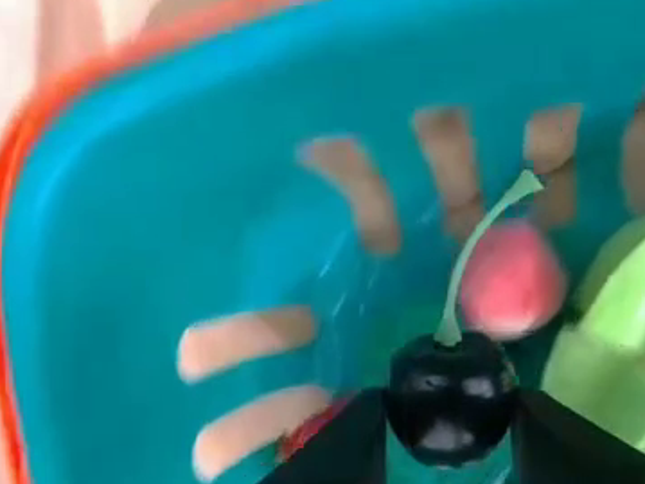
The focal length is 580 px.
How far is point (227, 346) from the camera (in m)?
0.16
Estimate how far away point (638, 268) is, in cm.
13.0
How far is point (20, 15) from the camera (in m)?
0.19
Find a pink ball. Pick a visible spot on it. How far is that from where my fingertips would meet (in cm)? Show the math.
Where the fingertips would meet: pixel (456, 411), depth ≈ 10.9 cm
Pink ball: pixel (511, 299), depth ≈ 14.7 cm
Forward = object depth - fingertip depth = 14.7 - 10.9 = 3.8 cm
Right of the fingertips ≈ 1.7 cm
Down from the fingertips ≈ -2.2 cm
Straight-line distance = sqrt(forward^2 + right^2 + down^2) = sqrt(3.8^2 + 1.7^2 + (-2.2)^2) = 4.7 cm
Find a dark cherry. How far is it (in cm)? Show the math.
Pixel: (451, 394)
Edge pixels: (387, 400), (516, 400)
Size in the image = 516 - 387 = 129 px
Real size ≈ 2.3 cm
Distance from the camera = focal length * real size / size in the image = 580 * 2.3 / 129 = 10.3 cm
